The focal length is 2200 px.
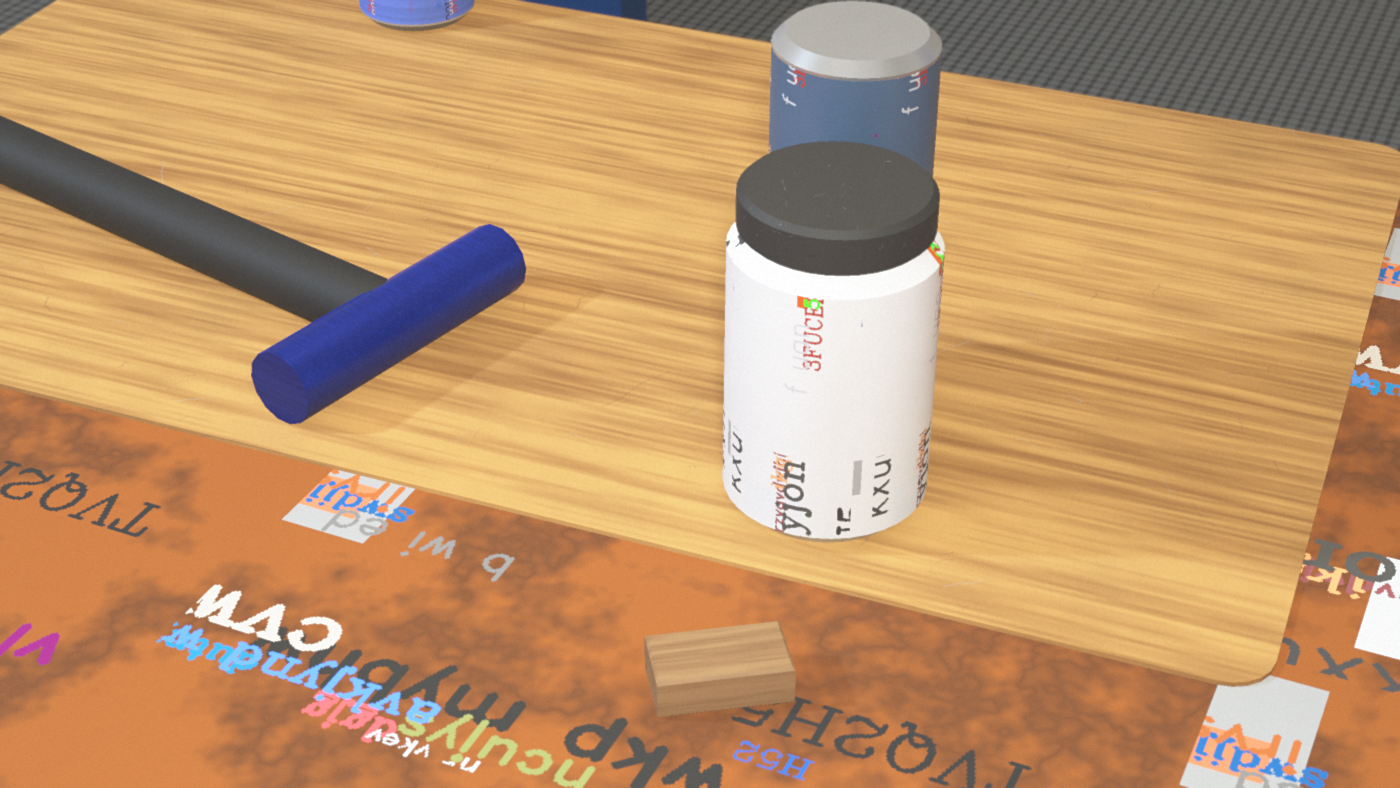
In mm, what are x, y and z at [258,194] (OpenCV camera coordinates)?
(-175, -79, 873)

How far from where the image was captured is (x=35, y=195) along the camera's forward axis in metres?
0.85

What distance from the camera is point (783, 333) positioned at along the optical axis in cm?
64.0

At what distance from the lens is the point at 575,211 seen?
2.831ft

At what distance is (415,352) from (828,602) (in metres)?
0.19

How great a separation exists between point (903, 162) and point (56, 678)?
0.29 metres

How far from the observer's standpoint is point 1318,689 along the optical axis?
631 millimetres

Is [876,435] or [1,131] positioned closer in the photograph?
[876,435]

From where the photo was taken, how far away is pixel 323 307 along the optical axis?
30.31 inches

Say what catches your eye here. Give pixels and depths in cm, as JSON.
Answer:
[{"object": "block", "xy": [719, 669], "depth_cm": 61.6}]

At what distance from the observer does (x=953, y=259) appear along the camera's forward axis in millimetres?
833

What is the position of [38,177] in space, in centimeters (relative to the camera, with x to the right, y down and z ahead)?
(-25.4, -8.3, 84.5)

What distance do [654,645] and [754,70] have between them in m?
0.41

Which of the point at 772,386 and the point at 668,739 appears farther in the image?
the point at 772,386

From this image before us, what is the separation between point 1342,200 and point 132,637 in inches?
19.77

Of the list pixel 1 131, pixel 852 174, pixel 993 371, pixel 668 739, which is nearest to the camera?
pixel 668 739

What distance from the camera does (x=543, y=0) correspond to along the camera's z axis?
2.27 meters

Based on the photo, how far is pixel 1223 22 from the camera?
2.65 metres
